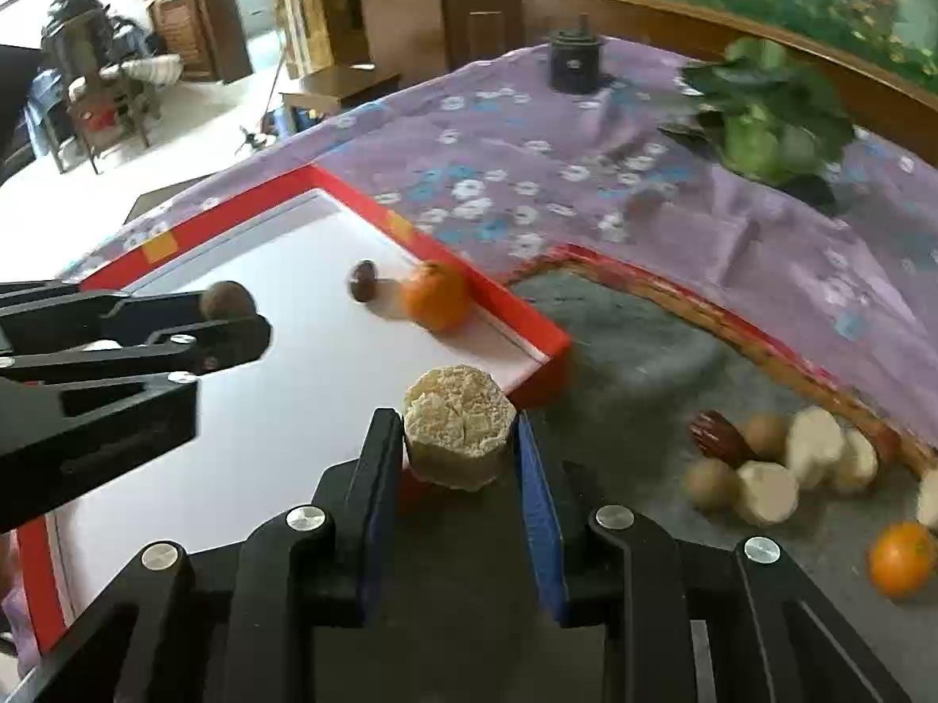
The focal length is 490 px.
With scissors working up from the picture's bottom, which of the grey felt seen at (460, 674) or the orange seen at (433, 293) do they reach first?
the grey felt
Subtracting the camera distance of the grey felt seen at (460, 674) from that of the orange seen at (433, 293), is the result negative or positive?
positive
